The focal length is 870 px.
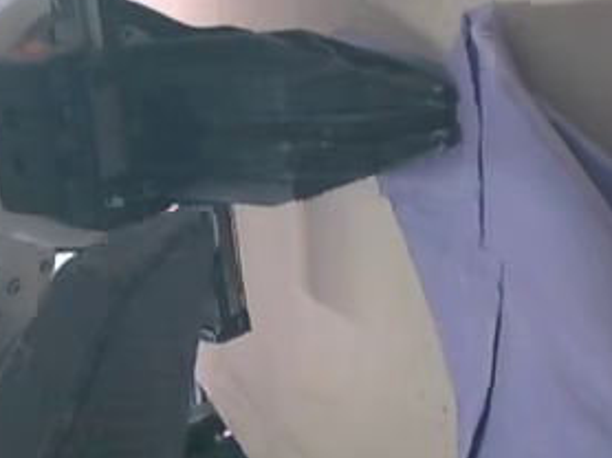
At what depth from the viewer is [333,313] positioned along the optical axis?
22.6 centimetres

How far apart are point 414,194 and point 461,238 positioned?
0.02 m

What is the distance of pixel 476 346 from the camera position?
0.489 feet

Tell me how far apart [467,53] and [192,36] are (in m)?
0.07

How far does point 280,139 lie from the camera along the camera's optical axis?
0.506 feet

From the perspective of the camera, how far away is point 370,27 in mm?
184

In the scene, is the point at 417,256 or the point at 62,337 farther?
the point at 417,256

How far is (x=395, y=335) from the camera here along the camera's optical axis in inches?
7.59

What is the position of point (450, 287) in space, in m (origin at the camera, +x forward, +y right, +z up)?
(0.158, 0.026, -0.011)

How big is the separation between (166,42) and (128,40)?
0.02 metres

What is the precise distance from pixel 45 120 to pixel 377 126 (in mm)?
74

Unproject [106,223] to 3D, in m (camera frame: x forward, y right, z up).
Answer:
(0.188, -0.042, 0.002)

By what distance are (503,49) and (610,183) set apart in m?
0.04

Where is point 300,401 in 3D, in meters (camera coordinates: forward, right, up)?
(0.262, -0.001, -0.050)

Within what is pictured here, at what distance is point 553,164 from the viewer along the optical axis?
0.11 meters

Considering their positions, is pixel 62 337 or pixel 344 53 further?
pixel 344 53

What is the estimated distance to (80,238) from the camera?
0.635 ft

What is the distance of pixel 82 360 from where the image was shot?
0.07 metres

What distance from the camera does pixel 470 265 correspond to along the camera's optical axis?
0.486 feet

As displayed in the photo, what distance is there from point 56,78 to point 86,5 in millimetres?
16
